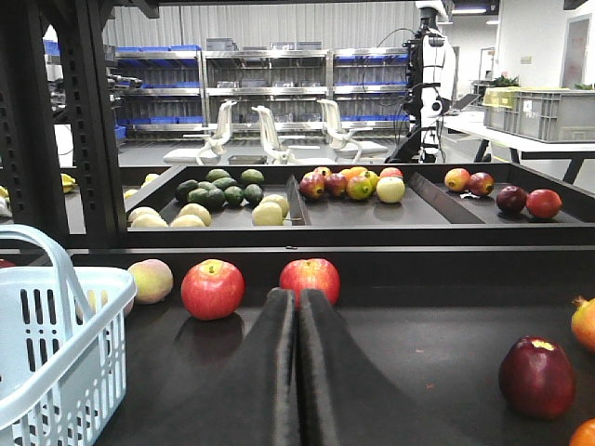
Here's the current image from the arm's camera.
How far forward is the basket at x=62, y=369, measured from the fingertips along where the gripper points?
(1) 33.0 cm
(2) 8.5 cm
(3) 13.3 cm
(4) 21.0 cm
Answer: 4
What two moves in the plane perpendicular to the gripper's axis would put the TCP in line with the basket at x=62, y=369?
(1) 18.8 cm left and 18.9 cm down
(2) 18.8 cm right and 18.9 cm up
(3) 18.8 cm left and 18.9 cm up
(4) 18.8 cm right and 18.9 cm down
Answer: 1
